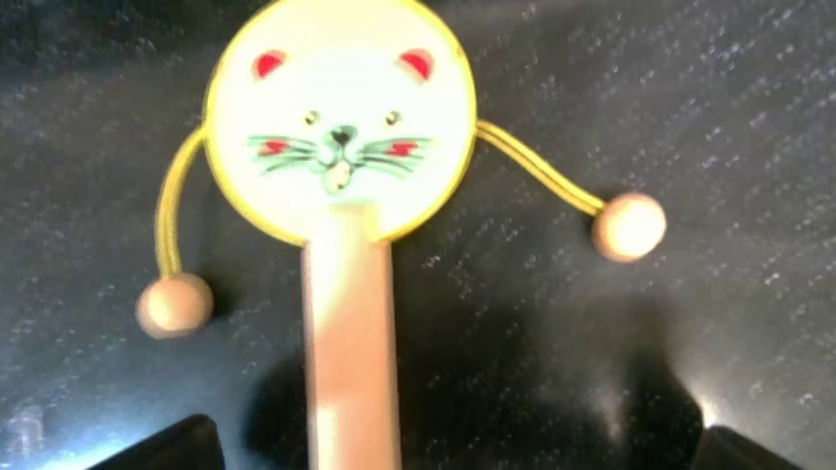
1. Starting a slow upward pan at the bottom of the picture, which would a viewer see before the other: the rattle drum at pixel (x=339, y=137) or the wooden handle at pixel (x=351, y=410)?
the wooden handle
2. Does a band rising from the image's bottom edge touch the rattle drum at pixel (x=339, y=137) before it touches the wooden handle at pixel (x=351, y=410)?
no
